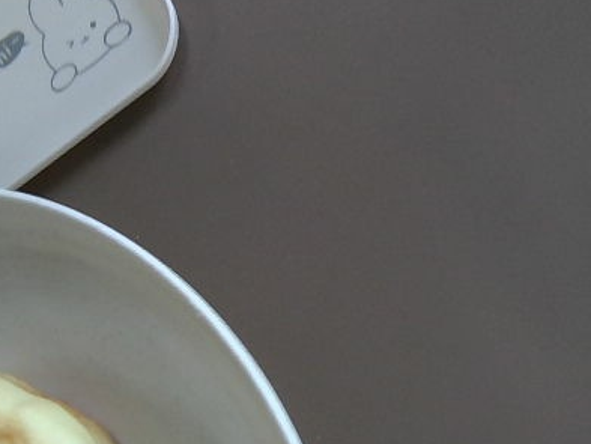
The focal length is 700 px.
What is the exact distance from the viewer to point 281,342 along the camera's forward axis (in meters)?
0.354

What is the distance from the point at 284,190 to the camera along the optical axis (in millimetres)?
360

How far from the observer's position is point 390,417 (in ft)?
1.103

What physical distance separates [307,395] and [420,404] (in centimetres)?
5.6

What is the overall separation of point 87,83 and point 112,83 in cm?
1.7

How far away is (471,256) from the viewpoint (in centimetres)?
33.1

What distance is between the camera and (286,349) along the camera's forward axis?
35.3 centimetres

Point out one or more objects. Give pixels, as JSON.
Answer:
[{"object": "plate", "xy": [172, 377]}]

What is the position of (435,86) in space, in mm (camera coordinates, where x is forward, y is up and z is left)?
(341, 65, -68)

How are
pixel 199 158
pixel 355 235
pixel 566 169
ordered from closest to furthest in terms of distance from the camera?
pixel 566 169 → pixel 355 235 → pixel 199 158

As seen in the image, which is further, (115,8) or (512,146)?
(115,8)

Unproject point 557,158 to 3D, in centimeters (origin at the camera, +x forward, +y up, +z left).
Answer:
(32.2, 2.9, -12.0)

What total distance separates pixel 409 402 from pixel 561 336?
77 millimetres

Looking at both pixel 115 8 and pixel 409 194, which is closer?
pixel 409 194

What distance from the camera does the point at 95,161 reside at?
0.396 m

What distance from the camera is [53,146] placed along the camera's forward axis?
40.1 cm

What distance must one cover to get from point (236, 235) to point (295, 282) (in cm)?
4.1

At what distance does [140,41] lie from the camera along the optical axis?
1.276ft
